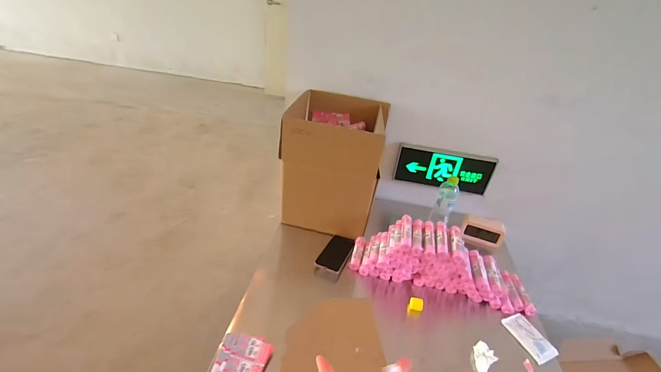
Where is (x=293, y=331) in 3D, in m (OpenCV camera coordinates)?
(-0.090, 0.353, 0.742)

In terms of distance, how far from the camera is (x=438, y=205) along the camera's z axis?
104.5 centimetres

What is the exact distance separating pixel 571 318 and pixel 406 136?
147.6 centimetres

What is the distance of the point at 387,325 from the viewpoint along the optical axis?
36.63 inches

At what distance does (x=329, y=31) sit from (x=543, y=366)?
3.656 feet

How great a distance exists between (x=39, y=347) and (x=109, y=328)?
0.686 ft

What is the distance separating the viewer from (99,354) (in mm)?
1192

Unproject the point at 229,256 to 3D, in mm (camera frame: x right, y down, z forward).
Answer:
(-509, 351, 1528)

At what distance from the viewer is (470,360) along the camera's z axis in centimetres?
73.9

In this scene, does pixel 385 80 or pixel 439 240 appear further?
pixel 385 80

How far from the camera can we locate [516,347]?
78.4 centimetres

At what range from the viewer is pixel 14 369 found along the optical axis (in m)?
1.07

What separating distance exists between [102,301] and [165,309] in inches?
11.99

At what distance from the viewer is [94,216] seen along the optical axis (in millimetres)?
1819

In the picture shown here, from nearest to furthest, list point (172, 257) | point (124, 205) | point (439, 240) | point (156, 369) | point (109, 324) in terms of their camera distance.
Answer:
point (439, 240) → point (156, 369) → point (109, 324) → point (172, 257) → point (124, 205)

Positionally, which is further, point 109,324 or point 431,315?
point 109,324

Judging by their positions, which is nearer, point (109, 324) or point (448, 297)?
point (448, 297)

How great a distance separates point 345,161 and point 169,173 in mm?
1792

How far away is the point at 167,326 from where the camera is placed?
1204 mm

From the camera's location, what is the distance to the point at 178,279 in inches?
56.44

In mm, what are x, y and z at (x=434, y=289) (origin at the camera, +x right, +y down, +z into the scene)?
(320, 317, 935)

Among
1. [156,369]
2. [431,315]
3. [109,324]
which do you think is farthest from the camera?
[109,324]

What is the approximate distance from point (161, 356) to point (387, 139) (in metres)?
1.14
